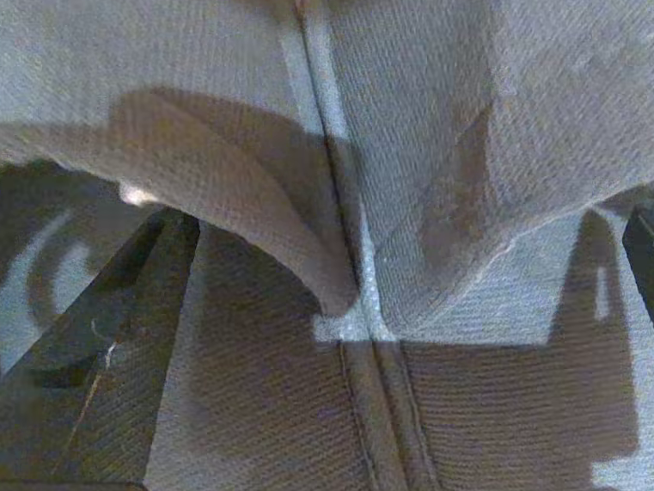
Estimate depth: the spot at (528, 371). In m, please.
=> Roughly 0.118 m.
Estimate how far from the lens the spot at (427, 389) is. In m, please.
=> Maybe 0.117 m.
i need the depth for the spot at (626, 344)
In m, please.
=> 0.119 m or so.
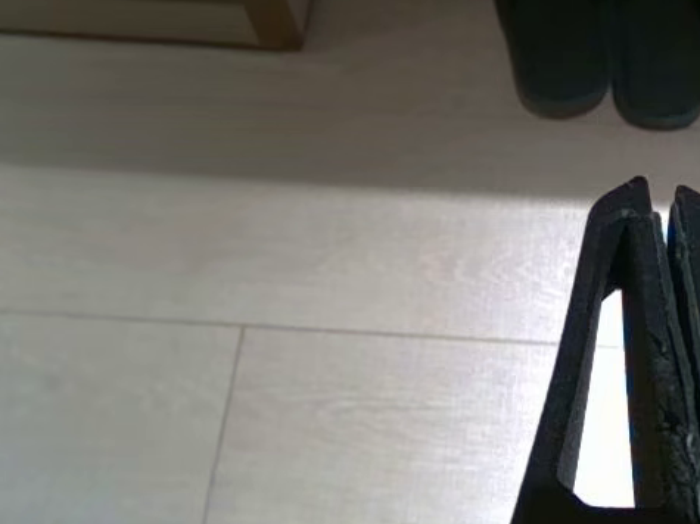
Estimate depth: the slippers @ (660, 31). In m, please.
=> Roughly 0.757 m.
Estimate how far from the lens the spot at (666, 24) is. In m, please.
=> Maybe 0.757 m.
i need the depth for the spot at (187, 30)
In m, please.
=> 0.842 m or so.
